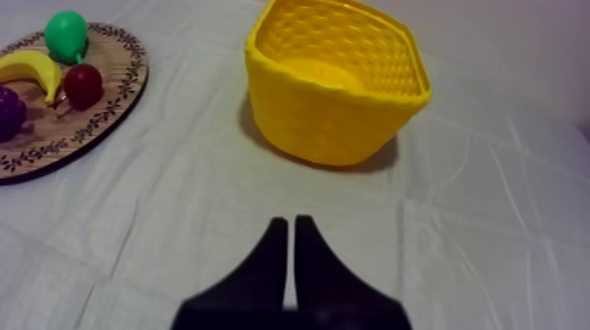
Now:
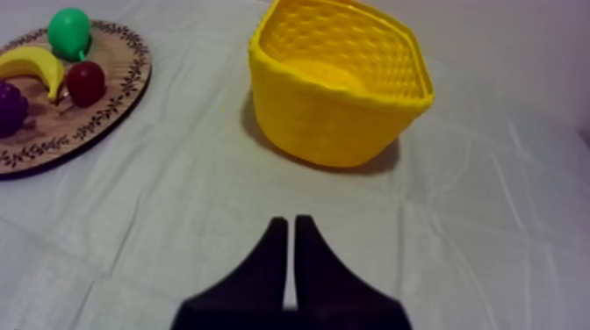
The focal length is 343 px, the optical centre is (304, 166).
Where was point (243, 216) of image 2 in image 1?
[242, 216]
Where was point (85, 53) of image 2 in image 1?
[82, 56]
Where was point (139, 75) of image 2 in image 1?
[136, 76]
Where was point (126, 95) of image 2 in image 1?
[124, 97]
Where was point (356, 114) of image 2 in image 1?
[353, 112]
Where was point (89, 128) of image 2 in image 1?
[88, 131]
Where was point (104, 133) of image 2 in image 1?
[102, 136]
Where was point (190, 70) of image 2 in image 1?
[188, 71]
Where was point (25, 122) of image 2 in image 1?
[23, 126]
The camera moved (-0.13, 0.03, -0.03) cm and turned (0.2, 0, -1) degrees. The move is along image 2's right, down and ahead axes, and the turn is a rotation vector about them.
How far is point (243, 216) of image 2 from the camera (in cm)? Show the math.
In image 1: (242, 216)
Lens distortion: small
Corrected for the turn = (242, 216) rotated by (-0.2, 0, 1) degrees = (241, 216)
Shift in x = 241 - 243 = -2 px, too small to triangulate
Estimated depth ≈ 29.2 cm
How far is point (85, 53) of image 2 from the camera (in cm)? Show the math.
In image 1: (82, 56)
Lens distortion: too large to triangulate
Estimated depth ≈ 37.7 cm
